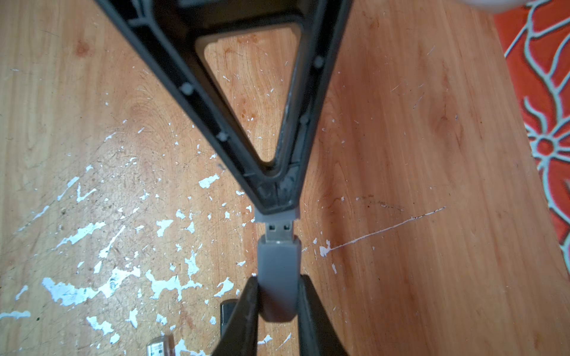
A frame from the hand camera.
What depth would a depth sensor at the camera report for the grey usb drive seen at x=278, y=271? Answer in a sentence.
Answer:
Seen from the camera, the grey usb drive seen at x=278, y=271 lies at a depth of 3.4 in.
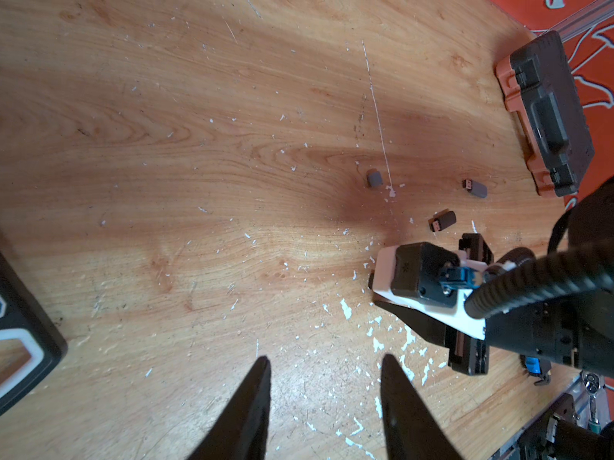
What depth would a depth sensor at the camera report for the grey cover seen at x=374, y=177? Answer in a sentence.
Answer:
Seen from the camera, the grey cover seen at x=374, y=177 lies at a depth of 11.3 in.
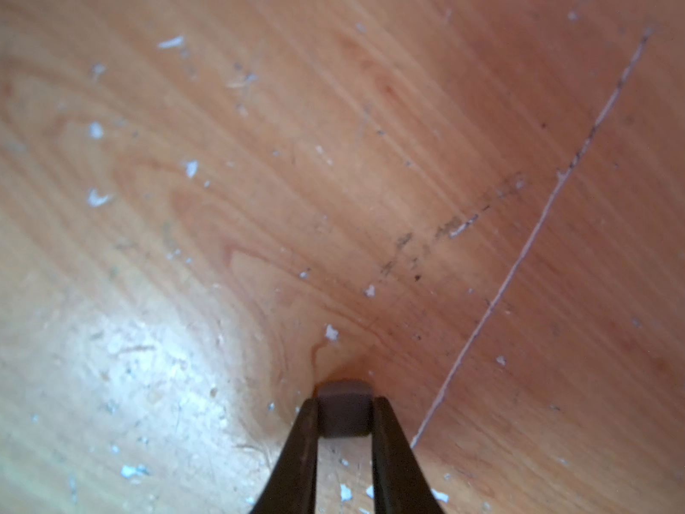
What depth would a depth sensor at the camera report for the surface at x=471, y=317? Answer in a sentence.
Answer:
Seen from the camera, the surface at x=471, y=317 lies at a depth of 4.0 in.
